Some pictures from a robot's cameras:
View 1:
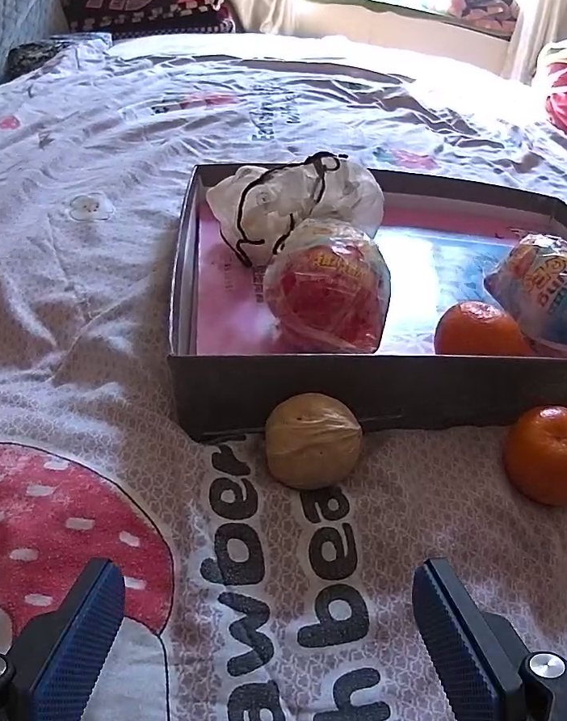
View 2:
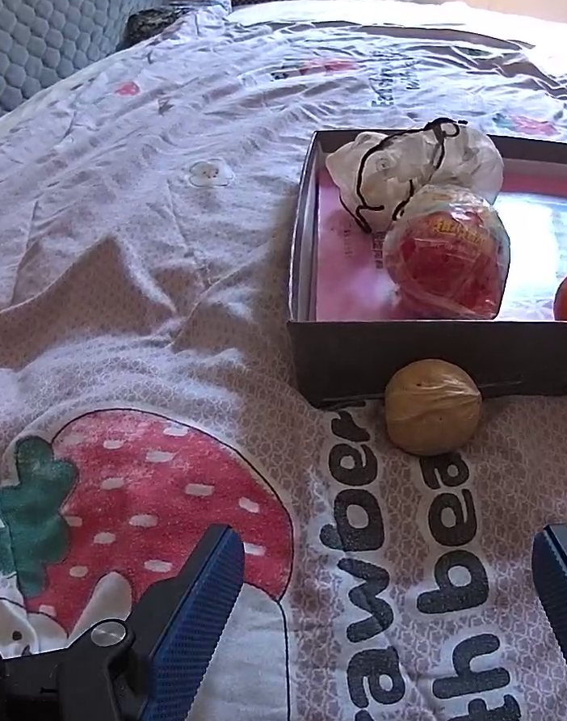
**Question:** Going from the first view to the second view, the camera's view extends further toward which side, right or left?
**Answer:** Left.

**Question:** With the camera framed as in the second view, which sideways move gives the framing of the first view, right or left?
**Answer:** Right.

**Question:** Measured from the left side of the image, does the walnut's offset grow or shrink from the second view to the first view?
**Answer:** Shrink.

